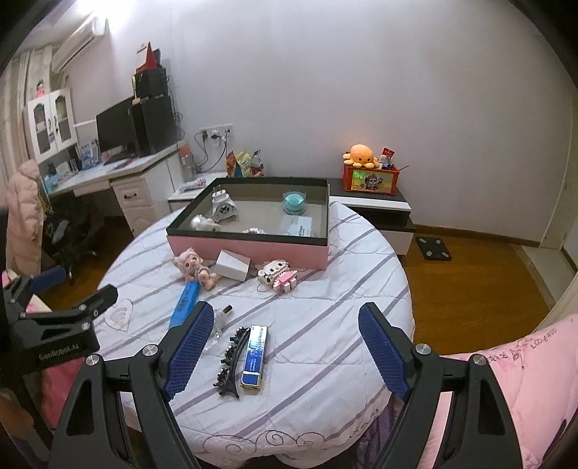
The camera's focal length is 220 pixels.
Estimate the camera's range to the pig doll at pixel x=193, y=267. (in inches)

Approx. 12 inches

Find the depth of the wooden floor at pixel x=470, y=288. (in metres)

Approx. 1.09 metres

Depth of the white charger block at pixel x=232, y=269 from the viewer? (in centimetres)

Approx. 32 centimetres

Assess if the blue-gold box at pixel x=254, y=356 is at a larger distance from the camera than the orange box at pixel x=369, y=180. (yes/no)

No

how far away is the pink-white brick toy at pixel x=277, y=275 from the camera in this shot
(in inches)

Approx. 12 inches

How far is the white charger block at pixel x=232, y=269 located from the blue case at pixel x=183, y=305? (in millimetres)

Approx. 90 millimetres

